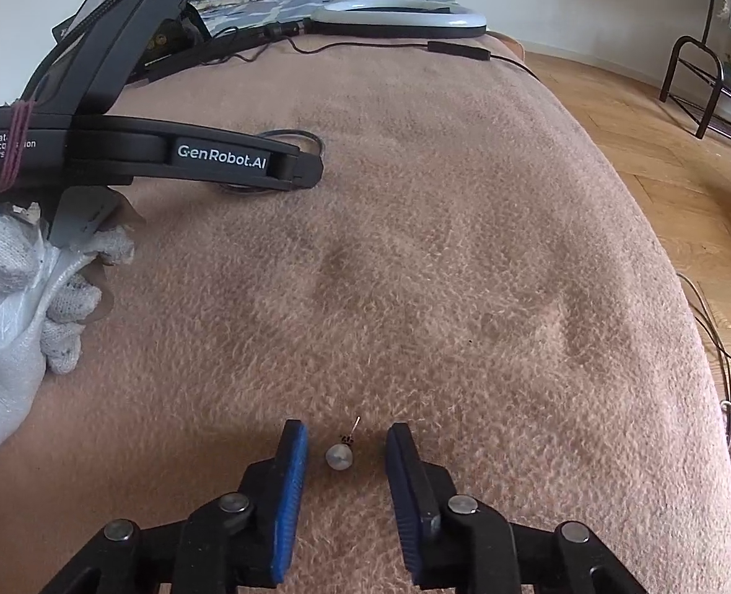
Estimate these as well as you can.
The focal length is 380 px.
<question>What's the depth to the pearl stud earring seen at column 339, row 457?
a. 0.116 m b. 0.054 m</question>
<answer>a</answer>
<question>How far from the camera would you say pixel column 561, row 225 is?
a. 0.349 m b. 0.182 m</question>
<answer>b</answer>
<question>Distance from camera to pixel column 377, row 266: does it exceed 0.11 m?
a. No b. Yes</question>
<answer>b</answer>
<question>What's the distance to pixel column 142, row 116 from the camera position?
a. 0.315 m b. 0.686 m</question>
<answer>a</answer>
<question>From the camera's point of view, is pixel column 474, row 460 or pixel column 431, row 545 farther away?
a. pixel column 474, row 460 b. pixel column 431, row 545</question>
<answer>a</answer>
